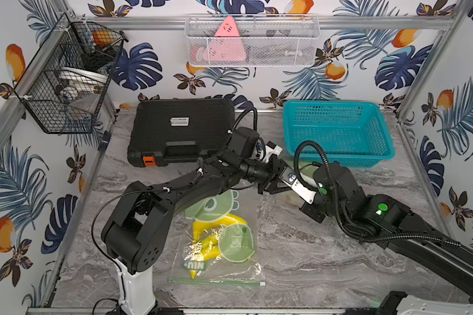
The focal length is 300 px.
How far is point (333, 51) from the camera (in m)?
1.061
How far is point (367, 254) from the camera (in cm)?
88.1
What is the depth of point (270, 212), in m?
0.964
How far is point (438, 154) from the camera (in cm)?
104.1
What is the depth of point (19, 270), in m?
0.759
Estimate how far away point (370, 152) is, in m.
1.099
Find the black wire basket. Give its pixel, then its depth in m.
(64, 88), 0.852 m
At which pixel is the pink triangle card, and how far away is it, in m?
(226, 45), 0.929 m
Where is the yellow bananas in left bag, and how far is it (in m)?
(206, 244), 0.873 m
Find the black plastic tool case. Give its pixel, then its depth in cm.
(171, 130), 108.8 cm
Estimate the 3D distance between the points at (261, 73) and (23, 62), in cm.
73.0
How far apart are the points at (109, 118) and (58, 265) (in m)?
0.588
